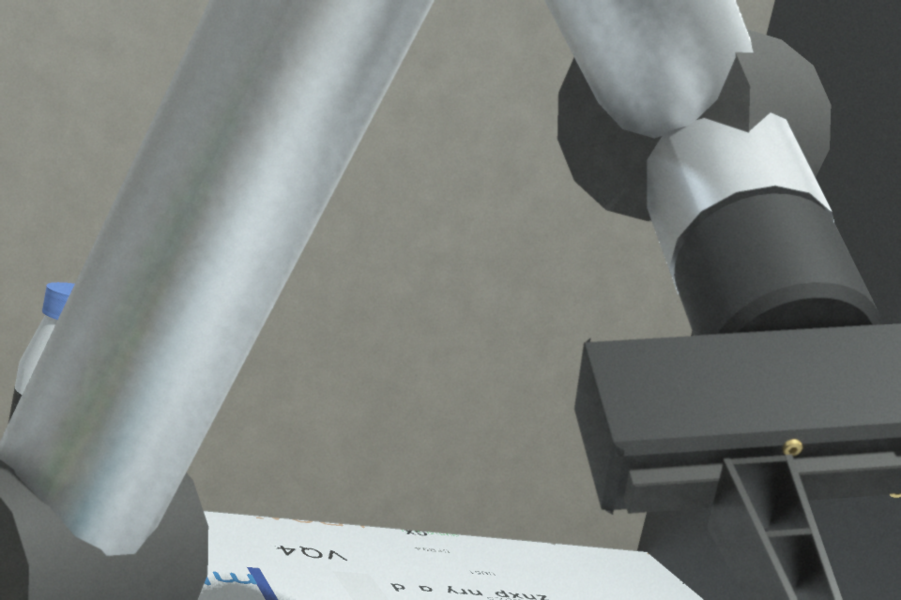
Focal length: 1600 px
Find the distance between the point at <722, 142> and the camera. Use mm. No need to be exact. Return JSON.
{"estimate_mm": 493}
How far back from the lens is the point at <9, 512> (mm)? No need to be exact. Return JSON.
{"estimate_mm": 444}
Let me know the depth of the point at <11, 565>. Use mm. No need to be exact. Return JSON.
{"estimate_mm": 445}
